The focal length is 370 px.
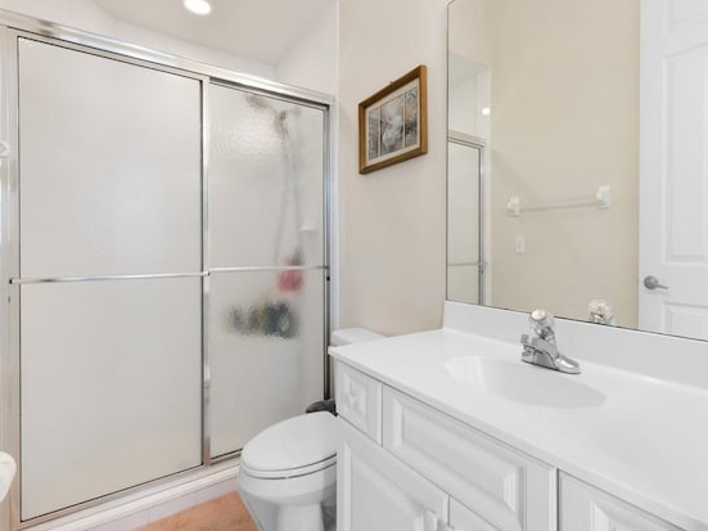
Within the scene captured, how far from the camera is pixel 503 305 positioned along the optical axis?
118cm

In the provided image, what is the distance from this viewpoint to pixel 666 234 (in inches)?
32.3

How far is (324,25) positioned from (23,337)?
6.88ft

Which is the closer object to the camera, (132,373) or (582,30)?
(582,30)

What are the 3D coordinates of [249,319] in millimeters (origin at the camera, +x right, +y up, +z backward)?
(-528, -272, -1913)

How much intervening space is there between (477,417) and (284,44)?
2562 mm

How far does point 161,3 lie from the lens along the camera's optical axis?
1.98 m

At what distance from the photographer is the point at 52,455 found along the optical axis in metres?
1.49

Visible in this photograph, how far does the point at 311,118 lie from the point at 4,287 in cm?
153

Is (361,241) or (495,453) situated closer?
(495,453)

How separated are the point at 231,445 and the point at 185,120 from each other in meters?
1.58

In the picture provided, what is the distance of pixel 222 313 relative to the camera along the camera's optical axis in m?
1.83

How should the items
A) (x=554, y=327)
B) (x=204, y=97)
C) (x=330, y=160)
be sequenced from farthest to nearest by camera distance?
(x=330, y=160) → (x=204, y=97) → (x=554, y=327)

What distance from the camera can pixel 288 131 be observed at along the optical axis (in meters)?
1.99

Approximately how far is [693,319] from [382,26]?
5.36 ft

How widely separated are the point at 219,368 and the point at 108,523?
2.28 feet

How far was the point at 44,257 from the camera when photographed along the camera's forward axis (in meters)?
1.44

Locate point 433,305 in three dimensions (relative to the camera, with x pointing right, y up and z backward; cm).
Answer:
(32, -16, -146)

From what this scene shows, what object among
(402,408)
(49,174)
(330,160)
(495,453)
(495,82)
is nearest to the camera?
(495,453)

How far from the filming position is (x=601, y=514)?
1.61 feet

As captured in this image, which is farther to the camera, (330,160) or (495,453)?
(330,160)

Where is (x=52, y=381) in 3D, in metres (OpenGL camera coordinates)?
(-1.16, -0.44, -1.47)

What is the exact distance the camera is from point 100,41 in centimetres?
148
